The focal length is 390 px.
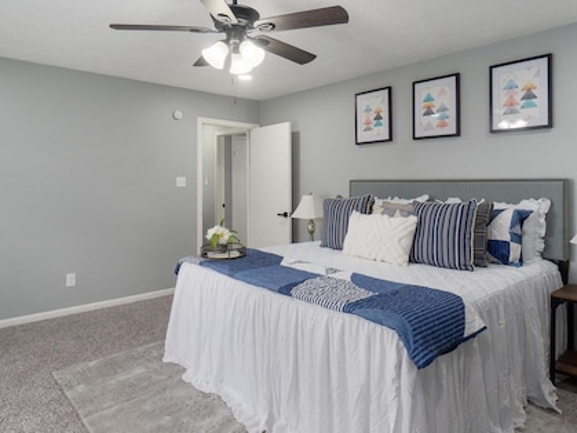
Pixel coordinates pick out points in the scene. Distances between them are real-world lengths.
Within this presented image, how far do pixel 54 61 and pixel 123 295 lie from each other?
2387mm

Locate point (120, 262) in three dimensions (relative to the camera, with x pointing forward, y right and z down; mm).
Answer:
(4298, -1783, 490)

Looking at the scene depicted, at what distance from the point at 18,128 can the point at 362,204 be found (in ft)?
10.4

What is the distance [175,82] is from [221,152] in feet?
6.88

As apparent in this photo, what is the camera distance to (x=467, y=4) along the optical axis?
241 cm

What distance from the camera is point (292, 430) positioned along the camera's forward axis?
6.39ft

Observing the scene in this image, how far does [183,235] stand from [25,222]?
1543 mm

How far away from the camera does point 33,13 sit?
2.64 m

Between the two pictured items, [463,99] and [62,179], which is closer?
[463,99]

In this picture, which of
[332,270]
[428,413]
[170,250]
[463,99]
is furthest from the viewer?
[170,250]

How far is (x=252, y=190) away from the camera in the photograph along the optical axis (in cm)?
521

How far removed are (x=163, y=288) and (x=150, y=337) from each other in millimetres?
1256

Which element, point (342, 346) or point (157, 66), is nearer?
point (342, 346)

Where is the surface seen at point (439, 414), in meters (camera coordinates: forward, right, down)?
(1.54, 0.60, 0.78)

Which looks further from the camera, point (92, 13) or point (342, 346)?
point (92, 13)

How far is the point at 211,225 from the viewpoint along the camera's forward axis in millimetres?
6288

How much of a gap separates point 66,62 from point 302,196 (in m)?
2.72

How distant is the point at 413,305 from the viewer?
1647 mm

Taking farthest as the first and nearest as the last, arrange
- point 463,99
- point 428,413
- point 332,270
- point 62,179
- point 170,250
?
point 170,250, point 62,179, point 463,99, point 332,270, point 428,413

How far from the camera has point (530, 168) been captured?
2.87 m

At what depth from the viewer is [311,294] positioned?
1891 mm

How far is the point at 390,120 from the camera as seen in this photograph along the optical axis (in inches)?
149

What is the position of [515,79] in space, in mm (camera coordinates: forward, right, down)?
(2901, 1730, -1042)
